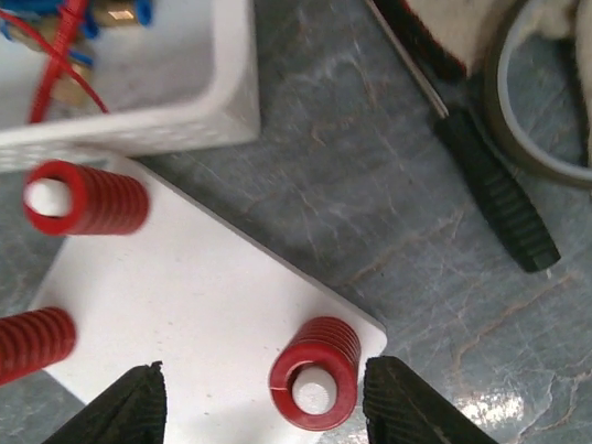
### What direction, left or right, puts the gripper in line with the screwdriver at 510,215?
right

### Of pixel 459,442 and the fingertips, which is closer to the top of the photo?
the fingertips

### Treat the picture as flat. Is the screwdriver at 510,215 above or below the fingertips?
above

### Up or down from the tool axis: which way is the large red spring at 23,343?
down

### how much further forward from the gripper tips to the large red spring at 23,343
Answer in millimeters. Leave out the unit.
75

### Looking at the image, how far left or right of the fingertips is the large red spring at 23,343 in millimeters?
left by 103

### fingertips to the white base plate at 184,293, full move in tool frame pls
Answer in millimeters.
left by 34; down by 46; forward by 102

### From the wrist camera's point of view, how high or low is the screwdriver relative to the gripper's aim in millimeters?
up by 4

